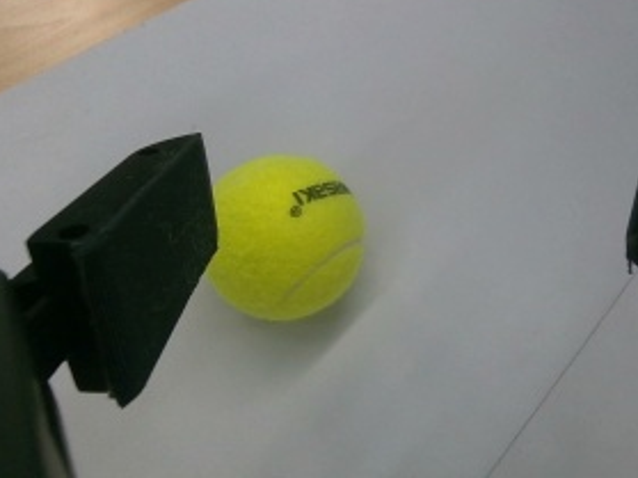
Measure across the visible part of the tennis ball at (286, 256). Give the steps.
True size ≈ 6.3 cm
Endpoints: (281, 321), (294, 155)
Size in pixels = √((294 − 281)² + (321 − 155)²) = 167 px
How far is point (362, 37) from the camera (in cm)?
30.5
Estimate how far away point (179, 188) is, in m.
0.084
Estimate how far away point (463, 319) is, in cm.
22.6
